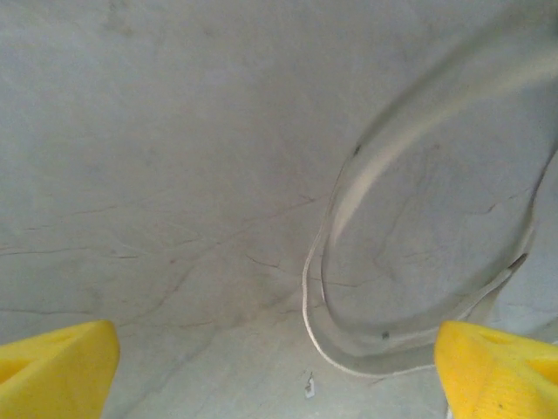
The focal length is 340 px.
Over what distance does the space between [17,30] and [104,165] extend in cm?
7.1

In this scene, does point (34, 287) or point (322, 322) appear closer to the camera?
point (34, 287)

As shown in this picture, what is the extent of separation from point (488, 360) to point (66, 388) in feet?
0.297

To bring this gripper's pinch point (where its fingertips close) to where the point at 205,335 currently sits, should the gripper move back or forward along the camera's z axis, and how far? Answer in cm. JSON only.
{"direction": "forward", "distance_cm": 6.0}

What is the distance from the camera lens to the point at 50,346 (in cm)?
7.6

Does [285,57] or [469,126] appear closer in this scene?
[285,57]

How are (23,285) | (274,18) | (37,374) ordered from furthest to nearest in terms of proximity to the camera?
(274,18) > (23,285) > (37,374)

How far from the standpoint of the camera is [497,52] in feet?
0.815

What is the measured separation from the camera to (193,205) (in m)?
0.161

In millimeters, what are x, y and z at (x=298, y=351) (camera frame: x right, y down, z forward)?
(12, 68, 165)

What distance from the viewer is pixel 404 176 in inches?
7.98

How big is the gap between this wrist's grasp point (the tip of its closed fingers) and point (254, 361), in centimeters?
7.5

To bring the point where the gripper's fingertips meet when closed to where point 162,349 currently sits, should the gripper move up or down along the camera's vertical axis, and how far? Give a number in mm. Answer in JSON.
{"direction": "down", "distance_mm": 25}

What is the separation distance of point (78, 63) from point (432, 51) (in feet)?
0.700

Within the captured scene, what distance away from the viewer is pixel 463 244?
0.683 ft

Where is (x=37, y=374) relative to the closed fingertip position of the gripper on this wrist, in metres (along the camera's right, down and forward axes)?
(-0.046, -0.004, -0.027)

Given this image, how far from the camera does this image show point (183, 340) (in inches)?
5.91

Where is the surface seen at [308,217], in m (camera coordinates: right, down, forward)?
(0.018, 0.004, 0.179)

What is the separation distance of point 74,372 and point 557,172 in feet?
1.016

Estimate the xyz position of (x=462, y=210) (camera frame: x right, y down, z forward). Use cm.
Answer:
(11.8, 0.0, 21.2)

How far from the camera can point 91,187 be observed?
14.9cm

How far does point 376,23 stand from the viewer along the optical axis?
0.217m

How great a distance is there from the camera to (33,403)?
6.4 cm

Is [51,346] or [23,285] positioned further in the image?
[23,285]

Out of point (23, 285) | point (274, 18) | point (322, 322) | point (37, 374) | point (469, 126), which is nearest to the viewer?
point (37, 374)

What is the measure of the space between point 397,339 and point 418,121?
0.131 m

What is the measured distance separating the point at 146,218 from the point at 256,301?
2.51 inches
